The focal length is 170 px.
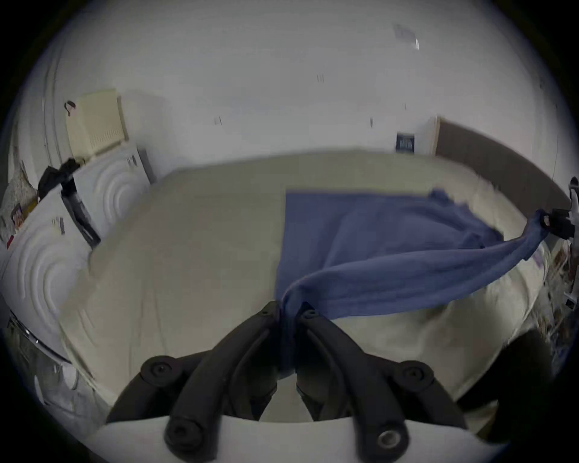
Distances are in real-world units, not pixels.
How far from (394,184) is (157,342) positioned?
0.780 metres

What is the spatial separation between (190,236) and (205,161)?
0.856 meters

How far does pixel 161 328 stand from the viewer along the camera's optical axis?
0.204 m

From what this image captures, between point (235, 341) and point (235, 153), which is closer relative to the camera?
point (235, 341)

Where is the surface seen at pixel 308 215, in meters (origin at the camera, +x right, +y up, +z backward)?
(0.041, 0.036, -0.365)

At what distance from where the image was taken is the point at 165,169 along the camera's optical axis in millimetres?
994

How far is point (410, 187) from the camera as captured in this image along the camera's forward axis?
0.516 metres

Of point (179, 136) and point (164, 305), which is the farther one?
point (179, 136)

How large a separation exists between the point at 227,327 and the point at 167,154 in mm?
1262

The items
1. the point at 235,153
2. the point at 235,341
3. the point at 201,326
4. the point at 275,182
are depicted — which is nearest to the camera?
the point at 235,341

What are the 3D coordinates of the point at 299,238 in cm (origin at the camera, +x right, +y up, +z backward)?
(1.8, -1.2, -32.0)

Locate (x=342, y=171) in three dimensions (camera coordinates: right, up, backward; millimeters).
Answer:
(218, 253, -657)

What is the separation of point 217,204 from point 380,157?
89.7 cm

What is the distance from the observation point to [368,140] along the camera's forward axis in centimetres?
97.7

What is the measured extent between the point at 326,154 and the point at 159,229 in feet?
2.979

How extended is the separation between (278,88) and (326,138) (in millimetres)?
440

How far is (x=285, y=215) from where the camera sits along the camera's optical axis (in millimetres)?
399

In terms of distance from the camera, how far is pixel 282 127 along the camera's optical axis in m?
0.920

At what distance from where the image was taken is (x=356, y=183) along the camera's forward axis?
21.63 inches

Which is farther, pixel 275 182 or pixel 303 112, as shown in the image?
pixel 303 112

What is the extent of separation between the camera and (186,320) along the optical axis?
22.1 cm

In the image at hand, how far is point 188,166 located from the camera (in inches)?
39.85

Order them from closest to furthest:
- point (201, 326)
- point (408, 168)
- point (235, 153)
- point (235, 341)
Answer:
point (235, 341) < point (201, 326) < point (408, 168) < point (235, 153)
